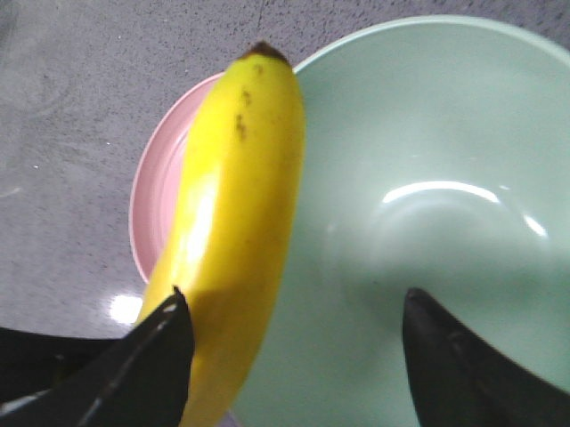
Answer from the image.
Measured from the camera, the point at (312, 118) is twenty-five centimetres away.
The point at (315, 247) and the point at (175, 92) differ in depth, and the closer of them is the point at (315, 247).
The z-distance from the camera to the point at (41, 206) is sixty centimetres.
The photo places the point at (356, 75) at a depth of twenty-two centimetres.
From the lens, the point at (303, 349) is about twenty-four centimetres away.
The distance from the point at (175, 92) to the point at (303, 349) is thirty-three centimetres.
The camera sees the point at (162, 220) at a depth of forty-one centimetres.
